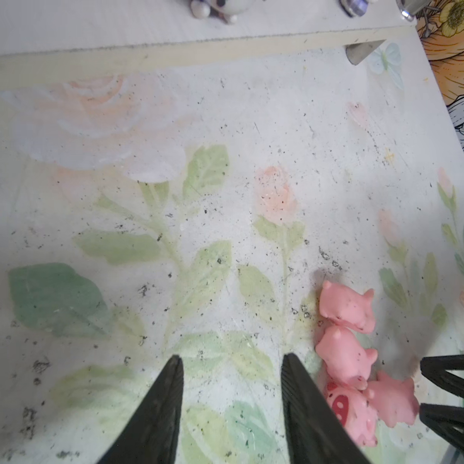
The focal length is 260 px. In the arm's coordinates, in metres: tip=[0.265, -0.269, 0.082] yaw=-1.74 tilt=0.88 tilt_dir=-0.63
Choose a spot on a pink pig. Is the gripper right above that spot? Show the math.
Pink pig: at (345, 306)
Where the gripper would land: (173, 349)
Gap right in the picture: about 0.121 m
Gap up in the picture: about 0.023 m
Picture right, in the arm's axes = (cos(yaw), sin(yaw)) = (cos(-1.74), sin(-1.74)) = (-0.168, -0.986)
Picture up, in the arm's axes = (-sin(yaw), cos(yaw)) = (0.986, -0.168)
Move = gap right * picture right + gap up * picture up = 0.121 * (-0.168, -0.986) + 0.023 * (0.986, -0.168) = (0.002, -0.123) m
Goal = tip + move = (0.265, -0.269) + (0.002, -0.123) = (0.267, -0.392) m
Distance to move = sqrt(0.002^2 + (-0.123)^2) = 0.123 m
Lined up (within 0.02 m)? 0.123 >= 0.02, so no
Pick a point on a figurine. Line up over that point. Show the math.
Figurine: at (389, 393)
Where the gripper would land: (173, 349)
Gap right in the picture: about 0.168 m
Gap up in the picture: about -0.038 m
Picture right, in the arm's axes = (cos(yaw), sin(yaw)) = (cos(-1.74), sin(-1.74)) = (-0.168, -0.986)
Picture up, in the arm's axes = (-sin(yaw), cos(yaw)) = (0.986, -0.168)
Move = gap right * picture right + gap up * picture up = 0.168 * (-0.168, -0.986) + (-0.038) * (0.986, -0.168) = (-0.066, -0.159) m
Goal = tip + move = (0.265, -0.269) + (-0.066, -0.159) = (0.199, -0.428) m
Distance to move = sqrt((-0.066)^2 + (-0.159)^2) = 0.172 m
Already lined up (within 0.02 m)? 0.172 >= 0.02, so no
